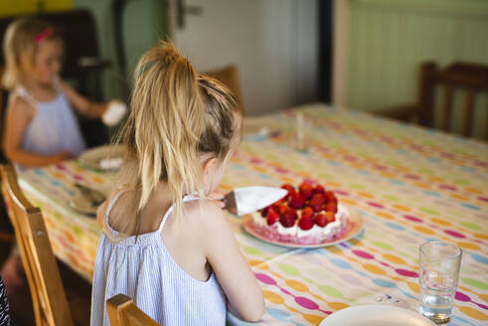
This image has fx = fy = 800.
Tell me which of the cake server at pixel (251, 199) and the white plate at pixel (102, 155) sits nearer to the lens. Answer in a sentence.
It looks like the cake server is nearer.

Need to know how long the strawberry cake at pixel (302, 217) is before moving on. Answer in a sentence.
I'd put the strawberry cake at pixel (302, 217) at 0.7 feet.

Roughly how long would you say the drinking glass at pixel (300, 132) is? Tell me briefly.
Somewhere around 0.4 feet.

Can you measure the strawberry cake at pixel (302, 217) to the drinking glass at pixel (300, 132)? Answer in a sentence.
I'd say 2.3 feet.

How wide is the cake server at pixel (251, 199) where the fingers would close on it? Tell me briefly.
Approximately 0.2 feet.

